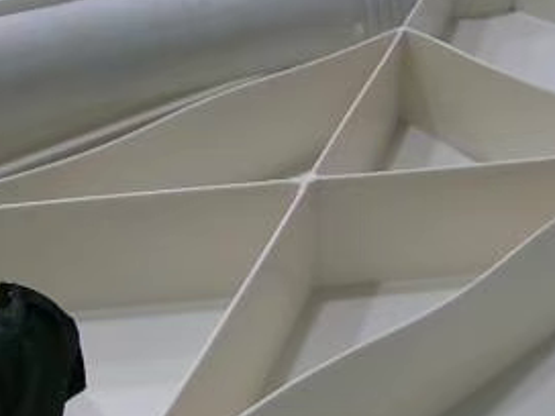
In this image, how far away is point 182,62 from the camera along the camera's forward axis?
0.262m

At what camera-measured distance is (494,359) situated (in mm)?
179

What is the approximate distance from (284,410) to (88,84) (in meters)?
0.137

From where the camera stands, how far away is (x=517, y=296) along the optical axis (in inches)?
7.07

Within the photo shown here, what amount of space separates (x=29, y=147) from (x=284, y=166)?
76 mm

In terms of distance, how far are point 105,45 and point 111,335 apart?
3.74 inches

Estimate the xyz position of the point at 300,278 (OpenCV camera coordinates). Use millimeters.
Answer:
(6, 17, 203)

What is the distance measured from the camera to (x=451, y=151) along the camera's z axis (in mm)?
264

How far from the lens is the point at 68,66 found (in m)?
0.244

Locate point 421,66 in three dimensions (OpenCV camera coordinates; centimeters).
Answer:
(4.7, -4.6, 26.8)

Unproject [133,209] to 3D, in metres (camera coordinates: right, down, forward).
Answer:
(-0.035, 0.000, 0.203)

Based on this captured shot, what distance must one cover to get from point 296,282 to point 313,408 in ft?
0.173

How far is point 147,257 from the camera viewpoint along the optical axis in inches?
8.08

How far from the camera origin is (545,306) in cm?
18.6

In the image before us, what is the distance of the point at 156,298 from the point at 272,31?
10.9cm

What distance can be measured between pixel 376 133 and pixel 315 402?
12.3cm

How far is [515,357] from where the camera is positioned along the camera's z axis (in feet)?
0.600

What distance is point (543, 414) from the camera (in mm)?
170
